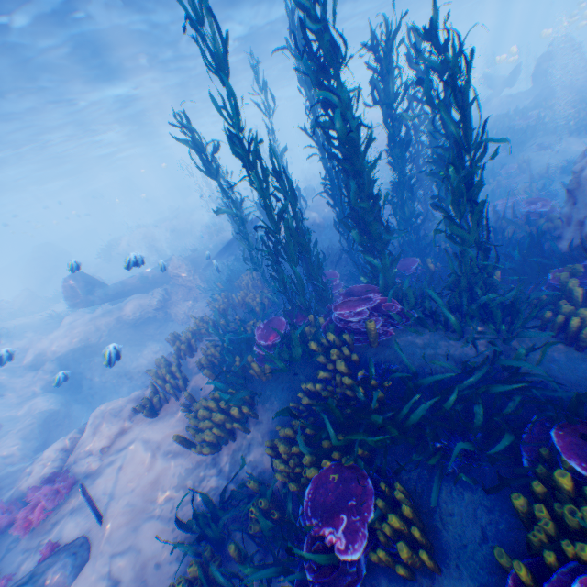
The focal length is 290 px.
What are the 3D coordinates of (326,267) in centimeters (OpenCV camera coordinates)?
(116, -90, 1013)

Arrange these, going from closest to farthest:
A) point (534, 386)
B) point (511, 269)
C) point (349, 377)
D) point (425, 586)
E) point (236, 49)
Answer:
1. point (425, 586)
2. point (534, 386)
3. point (349, 377)
4. point (511, 269)
5. point (236, 49)

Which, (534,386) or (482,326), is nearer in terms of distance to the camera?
(534,386)

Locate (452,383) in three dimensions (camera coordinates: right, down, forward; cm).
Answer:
(267, 151, 492)

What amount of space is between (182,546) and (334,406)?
135 inches

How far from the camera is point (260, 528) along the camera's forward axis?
4.79m

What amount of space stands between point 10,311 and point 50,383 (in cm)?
1365

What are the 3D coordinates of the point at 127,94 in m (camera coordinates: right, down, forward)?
(-12.38, -14.92, 21.95)

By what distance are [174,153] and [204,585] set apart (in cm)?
7238

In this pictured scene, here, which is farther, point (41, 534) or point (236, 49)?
point (236, 49)

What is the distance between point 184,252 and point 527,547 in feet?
85.3

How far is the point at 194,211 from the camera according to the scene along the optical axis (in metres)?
48.6

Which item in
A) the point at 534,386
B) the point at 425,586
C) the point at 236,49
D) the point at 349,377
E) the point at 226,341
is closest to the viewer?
the point at 425,586

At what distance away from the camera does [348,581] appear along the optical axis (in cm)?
367

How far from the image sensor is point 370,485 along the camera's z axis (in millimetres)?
4141

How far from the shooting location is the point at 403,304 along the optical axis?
6328mm

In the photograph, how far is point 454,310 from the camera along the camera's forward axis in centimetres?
576

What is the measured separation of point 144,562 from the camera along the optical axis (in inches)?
205

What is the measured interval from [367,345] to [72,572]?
685 centimetres

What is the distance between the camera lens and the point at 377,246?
6.88 meters

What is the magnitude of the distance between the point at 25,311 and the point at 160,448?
27686 millimetres

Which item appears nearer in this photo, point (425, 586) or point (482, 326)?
point (425, 586)

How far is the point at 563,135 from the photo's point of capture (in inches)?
588
